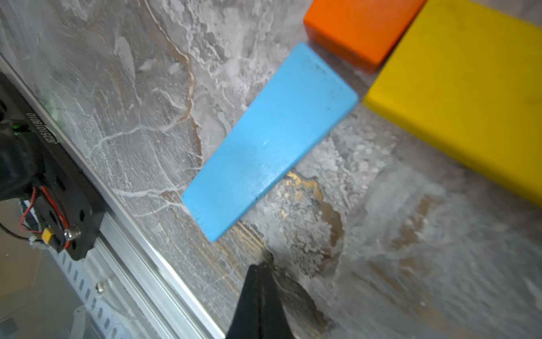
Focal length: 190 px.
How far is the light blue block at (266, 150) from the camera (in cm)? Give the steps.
Physical size: about 2.8 cm
Endpoints: (237, 122), (288, 171)
Size in the image = sqrt((288 - 237)^2 + (171 - 122)^2) = 71 px
Distance = focal length * physical size / size in the image = 190 * 2.8 / 71 = 7.5 cm
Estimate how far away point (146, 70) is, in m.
0.114
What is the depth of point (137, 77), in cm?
11.8
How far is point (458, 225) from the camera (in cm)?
6.6
